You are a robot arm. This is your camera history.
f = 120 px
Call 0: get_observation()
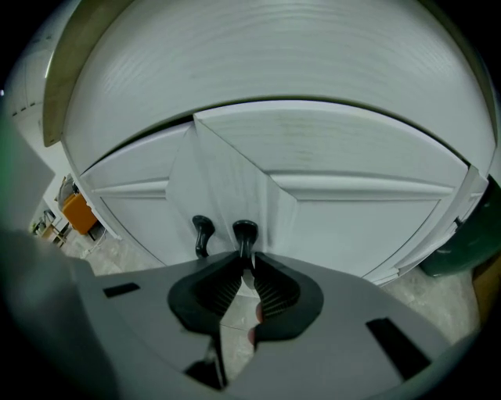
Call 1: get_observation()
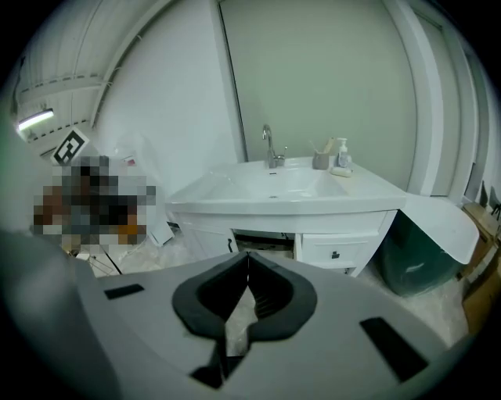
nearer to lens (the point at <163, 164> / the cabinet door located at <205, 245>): cabinet door located at <205, 245>
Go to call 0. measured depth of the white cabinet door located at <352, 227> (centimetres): 10
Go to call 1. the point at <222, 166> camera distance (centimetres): 90
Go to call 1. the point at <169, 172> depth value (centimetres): 112
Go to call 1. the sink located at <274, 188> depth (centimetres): 71
